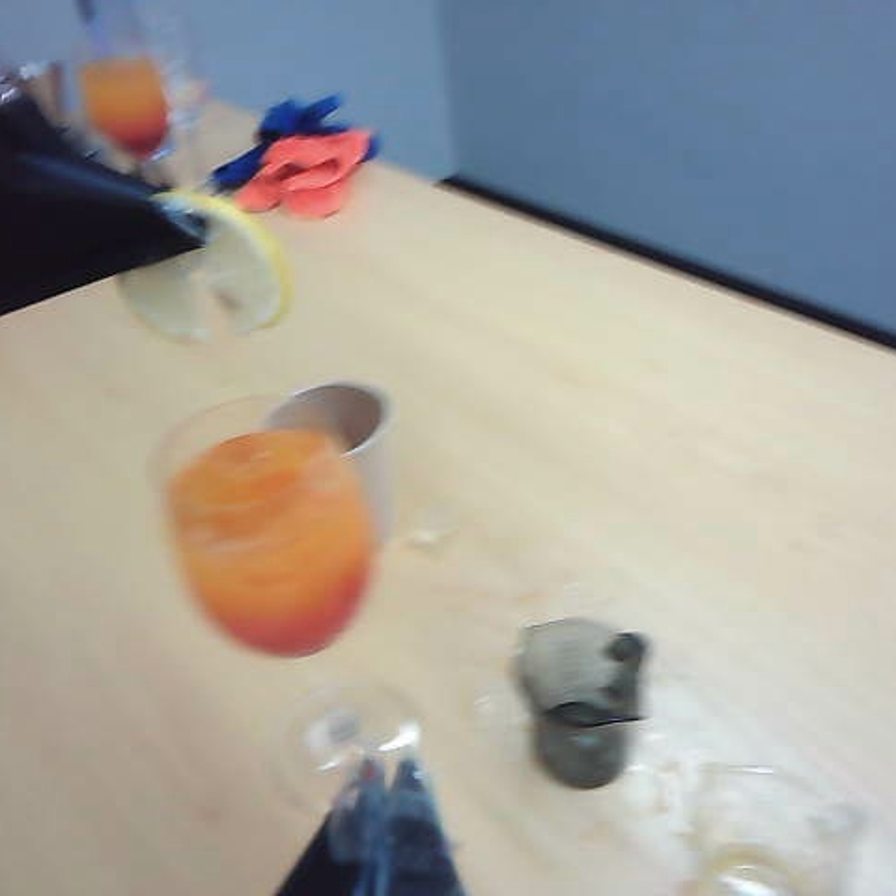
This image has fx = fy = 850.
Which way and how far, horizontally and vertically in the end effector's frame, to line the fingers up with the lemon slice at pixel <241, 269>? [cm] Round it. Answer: Left 8cm; down 2cm.
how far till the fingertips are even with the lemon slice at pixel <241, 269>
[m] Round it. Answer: About 0.22m.
